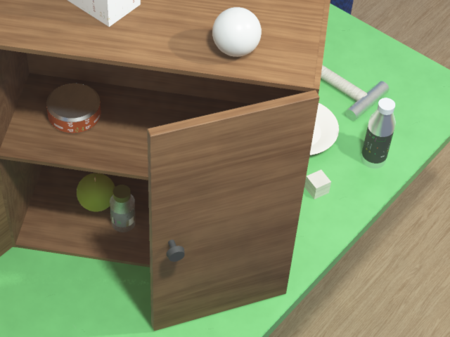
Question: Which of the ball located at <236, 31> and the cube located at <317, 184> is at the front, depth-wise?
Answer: ball

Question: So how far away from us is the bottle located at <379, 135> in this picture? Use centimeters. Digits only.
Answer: 184

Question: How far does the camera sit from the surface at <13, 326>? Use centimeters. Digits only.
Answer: 166

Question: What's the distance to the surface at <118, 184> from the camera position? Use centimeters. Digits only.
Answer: 185

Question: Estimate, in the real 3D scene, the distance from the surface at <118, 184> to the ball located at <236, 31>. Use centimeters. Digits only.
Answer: 59

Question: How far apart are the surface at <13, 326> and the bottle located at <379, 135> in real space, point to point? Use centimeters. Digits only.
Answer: 73

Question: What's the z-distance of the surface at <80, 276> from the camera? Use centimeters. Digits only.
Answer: 173

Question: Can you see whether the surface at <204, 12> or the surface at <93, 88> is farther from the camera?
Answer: surface at <93, 88>

